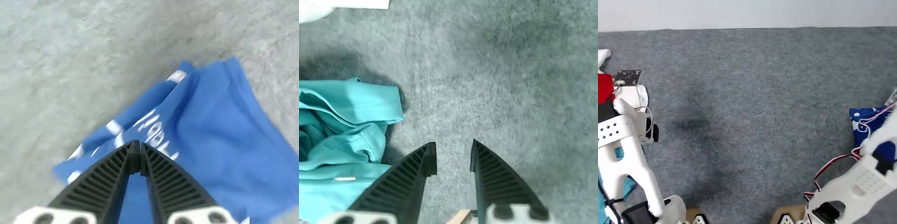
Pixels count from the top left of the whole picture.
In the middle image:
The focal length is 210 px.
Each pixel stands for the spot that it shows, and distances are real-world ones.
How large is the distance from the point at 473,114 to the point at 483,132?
0.076 feet

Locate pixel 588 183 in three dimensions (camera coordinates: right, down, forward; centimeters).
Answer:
(15.8, 8.0, 23.9)

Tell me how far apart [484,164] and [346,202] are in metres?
0.192

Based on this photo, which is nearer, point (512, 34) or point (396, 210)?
point (396, 210)

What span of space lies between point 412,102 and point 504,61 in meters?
0.100

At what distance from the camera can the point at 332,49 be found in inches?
8.14

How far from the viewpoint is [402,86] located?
0.214 meters

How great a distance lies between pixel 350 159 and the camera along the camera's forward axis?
19.2cm

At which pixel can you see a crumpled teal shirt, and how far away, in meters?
(341, 135), 0.193 meters

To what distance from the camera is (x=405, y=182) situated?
3.78 inches

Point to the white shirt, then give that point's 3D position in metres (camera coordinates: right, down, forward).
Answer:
(327, 8), at (-0.107, -0.093, 0.187)

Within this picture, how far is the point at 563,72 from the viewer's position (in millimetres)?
207

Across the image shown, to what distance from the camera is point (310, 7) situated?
0.181 meters

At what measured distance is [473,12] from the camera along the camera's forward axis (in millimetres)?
193

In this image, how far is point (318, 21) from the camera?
199 millimetres

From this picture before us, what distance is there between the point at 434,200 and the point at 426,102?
120 millimetres

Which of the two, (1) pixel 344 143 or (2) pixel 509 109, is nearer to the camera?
(1) pixel 344 143

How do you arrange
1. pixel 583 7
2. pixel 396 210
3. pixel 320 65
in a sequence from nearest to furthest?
pixel 396 210 < pixel 583 7 < pixel 320 65

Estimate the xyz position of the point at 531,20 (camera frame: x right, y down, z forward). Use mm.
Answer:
(77, -84, 194)
